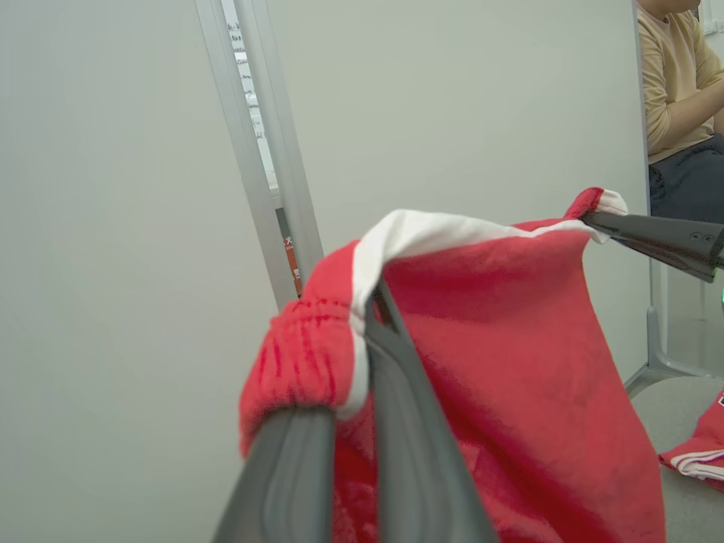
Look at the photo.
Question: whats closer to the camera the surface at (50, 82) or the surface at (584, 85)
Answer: surface at (50, 82)

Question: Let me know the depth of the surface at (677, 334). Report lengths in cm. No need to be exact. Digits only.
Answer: 102

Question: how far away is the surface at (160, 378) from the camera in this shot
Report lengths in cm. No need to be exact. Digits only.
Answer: 41

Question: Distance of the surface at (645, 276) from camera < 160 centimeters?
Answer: yes

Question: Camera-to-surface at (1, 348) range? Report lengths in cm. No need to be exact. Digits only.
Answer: 33

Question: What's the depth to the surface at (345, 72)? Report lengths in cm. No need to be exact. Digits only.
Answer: 48

